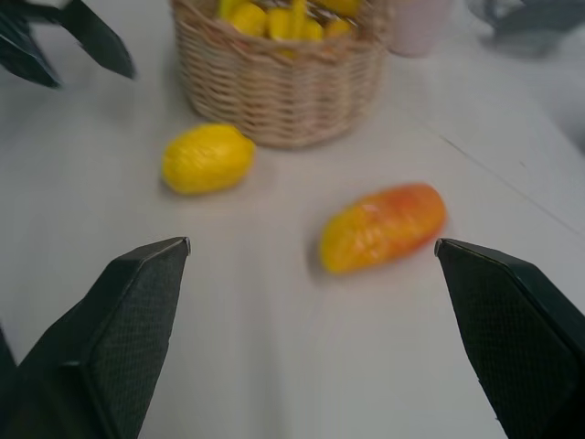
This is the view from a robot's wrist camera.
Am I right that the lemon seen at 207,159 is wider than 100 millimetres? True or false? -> false
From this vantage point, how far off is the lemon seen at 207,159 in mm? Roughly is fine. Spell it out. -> two hundred seventy-two millimetres
